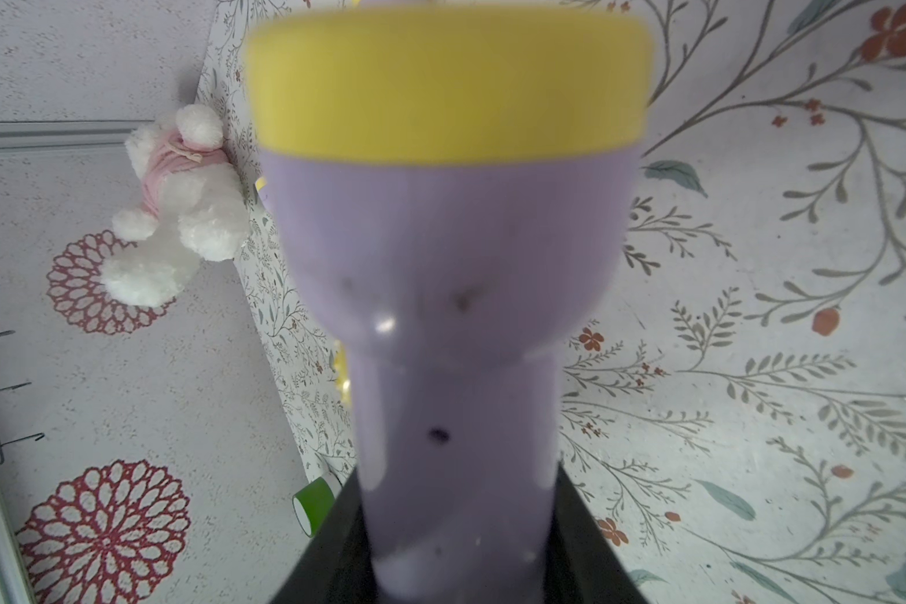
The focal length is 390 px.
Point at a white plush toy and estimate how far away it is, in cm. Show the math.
Pixel: (187, 224)
Opposite edges: (165, 302), (202, 105)
Size in pixels = √((202 − 165)² + (302 − 105)²) = 200 px
Physical size ≈ 25.2 cm
Depth = focal length × physical size ÷ size in pixels = 390 × 25.2 ÷ 200 = 49.1 cm
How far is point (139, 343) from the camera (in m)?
0.66
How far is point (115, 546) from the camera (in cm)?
59.1
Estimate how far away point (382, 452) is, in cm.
6.6
